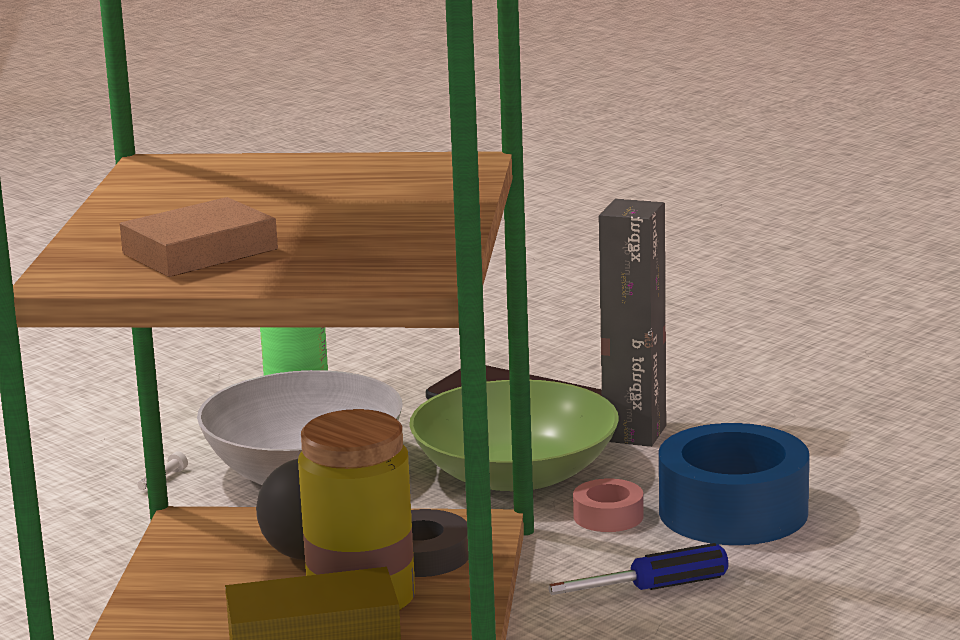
the depth at the screwdriver at pixel <659, 570>?
[a] 3.30 metres
[b] 1.52 metres
[b] 1.52 metres

Give me the range from the camera to the point at <703, 354>.
[a] 5.07 metres
[b] 1.19 metres
[c] 3.13 metres
[d] 1.93 metres
[d] 1.93 metres

Say whether the point at <153, 493> sits closer to the lens than the box at pixel <198, 236> does.
[a] Yes
[b] No
[b] No

Give me the direct distance from the screwdriver at pixel <659, 570> to the bowl at pixel <283, 414>.
[a] 0.40 metres
[b] 0.16 metres
[c] 0.25 metres
[a] 0.40 metres

